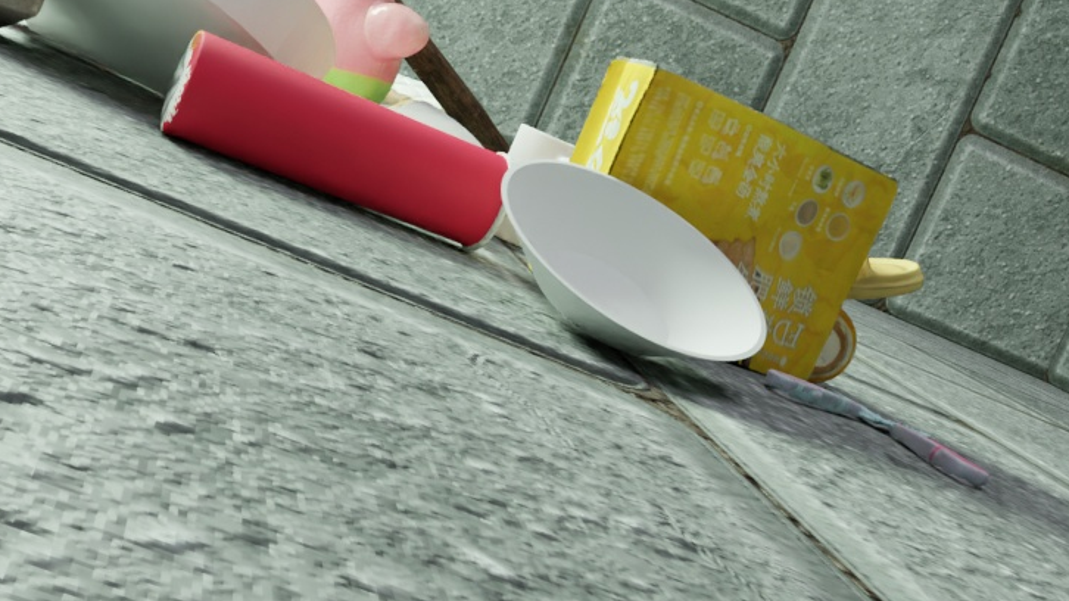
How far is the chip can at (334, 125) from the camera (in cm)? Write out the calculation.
Opposite edges: (174, 78), (502, 201)
Actual span across the view ≈ 22.5 cm
Span in pixels = √((502 − 174)² + (201 − 78)²) = 350 px
Focal length ≈ 1350 px
Depth = focal length × actual span / span in pixels = 1350 × 22.5 / 350 = 86.8 cm
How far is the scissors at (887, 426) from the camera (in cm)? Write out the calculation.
Opposite edges: (766, 374), (989, 480)
Actual span across the view ≈ 16.4 cm
Span in pixels = √((989 − 766)² + (480 − 374)²) = 247 px
Depth = focal length × actual span / span in pixels = 1350 × 16.4 / 247 = 89.6 cm
